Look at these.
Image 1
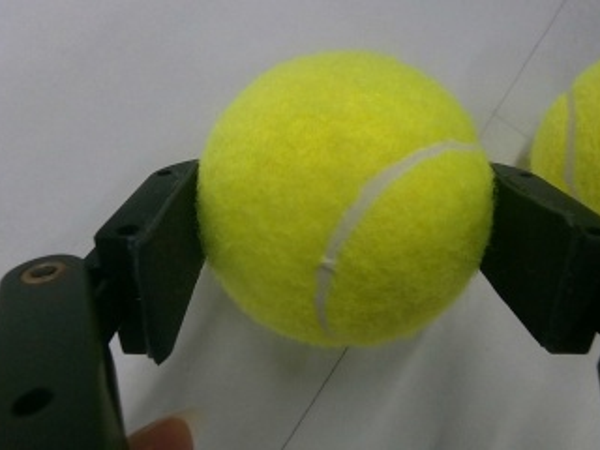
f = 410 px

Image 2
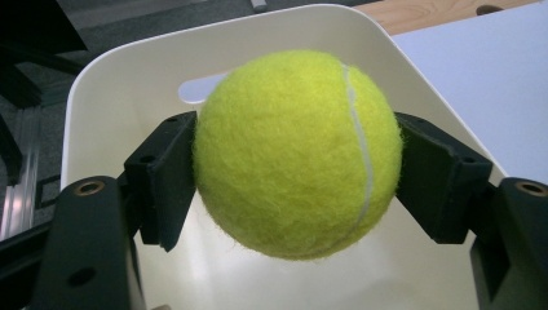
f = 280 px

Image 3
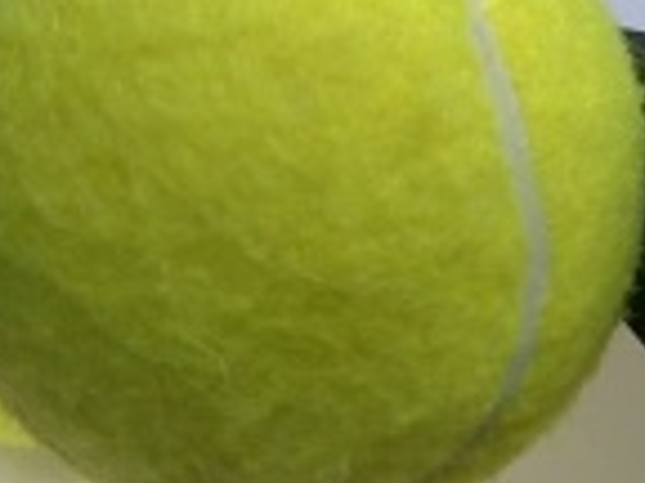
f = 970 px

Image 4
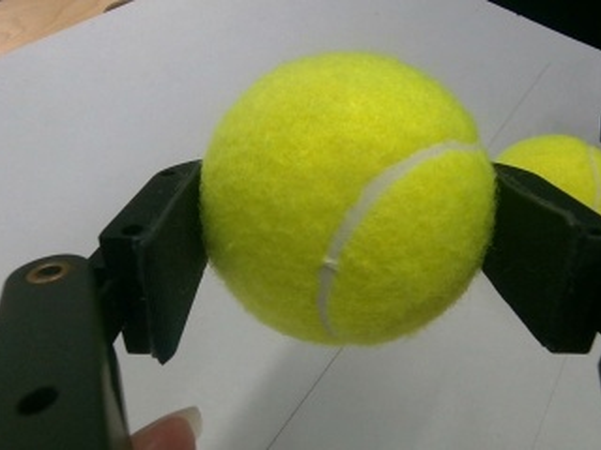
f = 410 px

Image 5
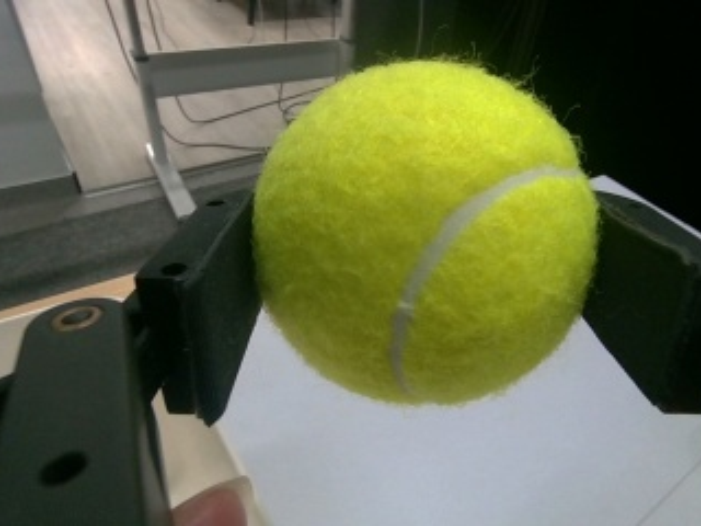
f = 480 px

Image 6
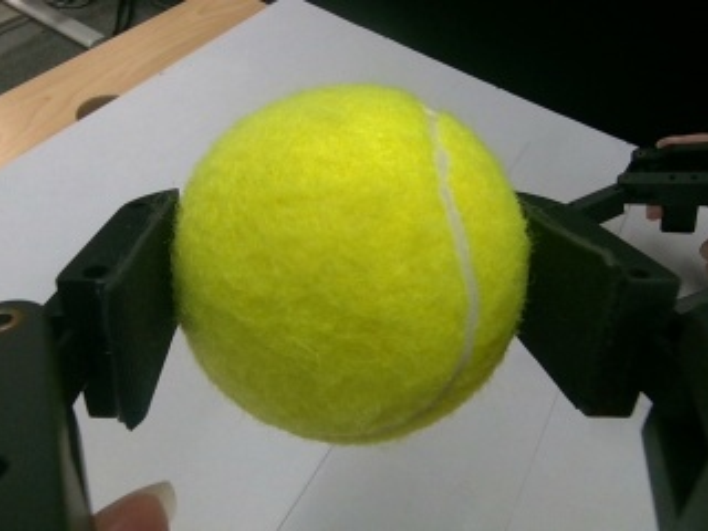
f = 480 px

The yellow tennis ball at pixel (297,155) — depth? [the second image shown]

It's about 7.7 centimeters away.

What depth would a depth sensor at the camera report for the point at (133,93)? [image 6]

39.2 centimeters or so.

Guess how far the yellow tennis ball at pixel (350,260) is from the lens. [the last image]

7.5 centimeters.

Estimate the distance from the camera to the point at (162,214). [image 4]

The depth is 8.1 centimeters.

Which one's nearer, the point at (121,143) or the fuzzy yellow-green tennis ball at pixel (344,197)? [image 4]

The fuzzy yellow-green tennis ball at pixel (344,197) is nearer.

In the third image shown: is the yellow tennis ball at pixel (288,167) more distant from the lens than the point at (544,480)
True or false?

false

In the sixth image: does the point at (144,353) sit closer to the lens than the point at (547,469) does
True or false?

true

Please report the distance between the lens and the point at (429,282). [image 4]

Approximately 8.2 centimeters.

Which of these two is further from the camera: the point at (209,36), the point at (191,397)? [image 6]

Probably the point at (209,36).

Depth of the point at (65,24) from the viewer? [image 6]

Estimated at 151.2 centimeters.

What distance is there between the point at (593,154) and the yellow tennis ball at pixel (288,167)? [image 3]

Roughly 2.7 centimeters.

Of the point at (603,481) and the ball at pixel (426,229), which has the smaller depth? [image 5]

It's the ball at pixel (426,229).

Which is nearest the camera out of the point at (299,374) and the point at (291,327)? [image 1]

The point at (291,327) is in front.

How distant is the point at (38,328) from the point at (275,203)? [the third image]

roughly 2.6 centimeters

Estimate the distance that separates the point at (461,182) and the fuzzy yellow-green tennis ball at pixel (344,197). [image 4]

Just about 2.5 centimeters.

